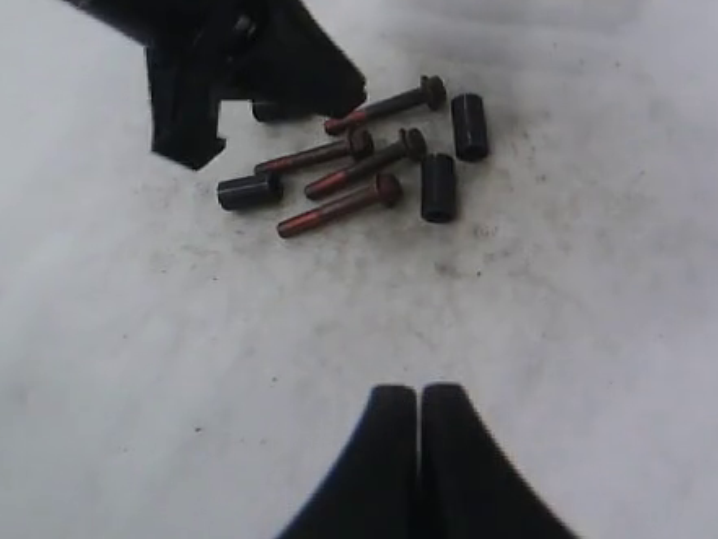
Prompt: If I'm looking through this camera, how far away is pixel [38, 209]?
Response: Looks like 53.9 cm.

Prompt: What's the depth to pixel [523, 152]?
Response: I'd estimate 41.4 cm.

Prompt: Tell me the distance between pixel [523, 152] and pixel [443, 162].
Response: About 4.3 cm, straight-line.

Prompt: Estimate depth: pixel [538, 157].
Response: Roughly 41.0 cm.

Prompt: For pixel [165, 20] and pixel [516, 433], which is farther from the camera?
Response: The farther one is pixel [516, 433].

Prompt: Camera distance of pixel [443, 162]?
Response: It's roughly 41.5 cm from the lens.

